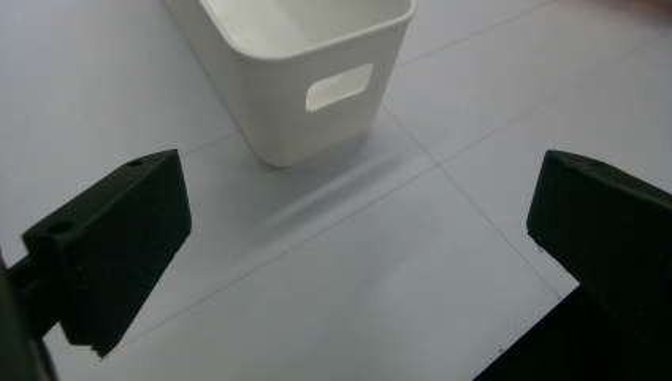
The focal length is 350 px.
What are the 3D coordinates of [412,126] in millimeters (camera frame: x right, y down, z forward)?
(56, -47, 253)

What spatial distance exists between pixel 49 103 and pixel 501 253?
316 mm

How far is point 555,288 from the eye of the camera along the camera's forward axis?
19.9cm

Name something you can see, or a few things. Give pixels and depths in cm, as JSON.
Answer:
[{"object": "long white bin", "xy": [303, 72], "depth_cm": 15.4}]

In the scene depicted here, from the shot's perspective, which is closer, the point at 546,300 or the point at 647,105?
the point at 546,300

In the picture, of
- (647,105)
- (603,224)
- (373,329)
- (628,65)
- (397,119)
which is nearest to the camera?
(603,224)

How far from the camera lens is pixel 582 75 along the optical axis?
0.30m

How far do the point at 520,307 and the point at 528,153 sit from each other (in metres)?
0.12

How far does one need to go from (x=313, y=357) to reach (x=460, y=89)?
0.740ft

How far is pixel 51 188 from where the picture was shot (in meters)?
0.20

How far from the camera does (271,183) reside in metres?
0.22

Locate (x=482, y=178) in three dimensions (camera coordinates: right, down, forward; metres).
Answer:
(0.100, -0.008, 0.234)

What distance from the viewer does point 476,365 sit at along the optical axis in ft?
0.57

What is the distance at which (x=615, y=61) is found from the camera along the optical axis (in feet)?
1.02

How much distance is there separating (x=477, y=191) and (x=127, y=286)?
21.1 cm

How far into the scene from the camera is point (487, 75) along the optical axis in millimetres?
288

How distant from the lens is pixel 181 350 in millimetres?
167

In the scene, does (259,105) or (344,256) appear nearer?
(259,105)
